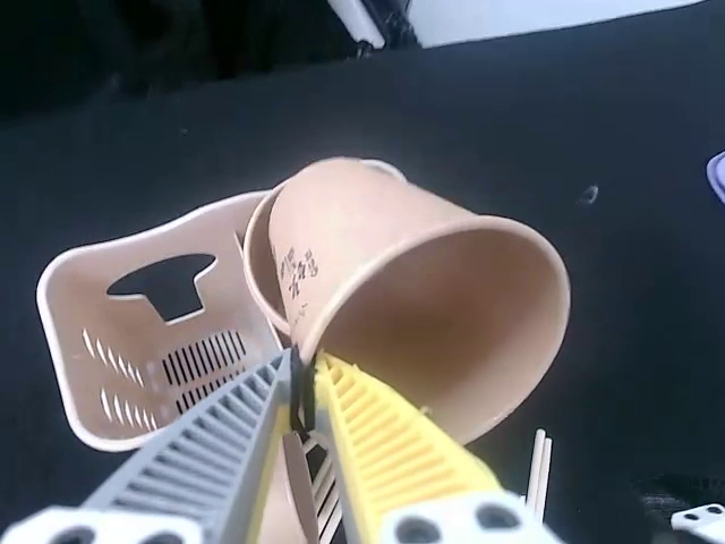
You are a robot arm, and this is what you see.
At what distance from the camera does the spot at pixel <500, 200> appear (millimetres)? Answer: 440
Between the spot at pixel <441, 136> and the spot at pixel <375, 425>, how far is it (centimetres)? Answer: 39.9
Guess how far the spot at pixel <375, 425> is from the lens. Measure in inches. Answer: 3.9
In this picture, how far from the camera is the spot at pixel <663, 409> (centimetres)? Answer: 38.2
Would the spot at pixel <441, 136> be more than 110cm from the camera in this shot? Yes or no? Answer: no
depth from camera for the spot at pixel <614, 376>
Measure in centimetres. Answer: 38.7
